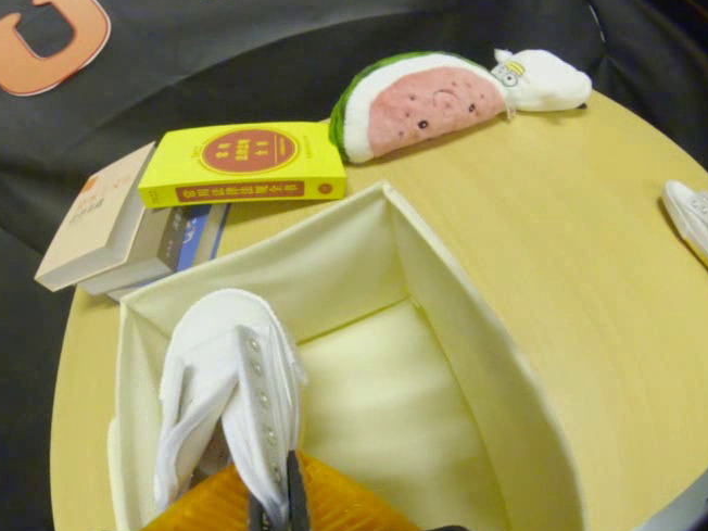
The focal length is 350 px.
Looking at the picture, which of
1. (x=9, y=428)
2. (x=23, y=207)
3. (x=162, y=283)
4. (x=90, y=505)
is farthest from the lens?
(x=23, y=207)

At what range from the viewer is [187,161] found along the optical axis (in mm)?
422

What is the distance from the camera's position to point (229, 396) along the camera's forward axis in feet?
0.40

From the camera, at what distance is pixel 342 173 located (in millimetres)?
437

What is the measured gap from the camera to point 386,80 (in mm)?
409

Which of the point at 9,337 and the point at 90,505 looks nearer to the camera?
the point at 90,505

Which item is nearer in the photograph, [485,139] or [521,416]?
[521,416]

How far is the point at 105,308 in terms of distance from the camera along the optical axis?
45.2cm

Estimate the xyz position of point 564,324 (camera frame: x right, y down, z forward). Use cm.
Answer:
(20.2, 5.5, 28.2)

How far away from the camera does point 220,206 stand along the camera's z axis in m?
0.48

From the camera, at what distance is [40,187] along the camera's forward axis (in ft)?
1.78

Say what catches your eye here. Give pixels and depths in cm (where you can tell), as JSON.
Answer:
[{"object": "white canvas shoe", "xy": [229, 379], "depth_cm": 12.2}, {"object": "open cream storage box", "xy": [497, 379]}, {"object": "watermelon-slice plush", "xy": [416, 102], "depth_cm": 42.4}, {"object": "small white plush", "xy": [541, 80]}, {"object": "wooden table", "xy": [584, 227]}]

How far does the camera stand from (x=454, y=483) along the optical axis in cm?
20.9

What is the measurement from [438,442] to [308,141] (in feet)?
1.48

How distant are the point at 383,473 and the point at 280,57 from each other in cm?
76.7

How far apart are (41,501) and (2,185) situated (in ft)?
3.02

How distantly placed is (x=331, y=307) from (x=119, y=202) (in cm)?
35.1

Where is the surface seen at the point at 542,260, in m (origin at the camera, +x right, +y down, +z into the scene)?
(0.203, -0.012, 0.334)
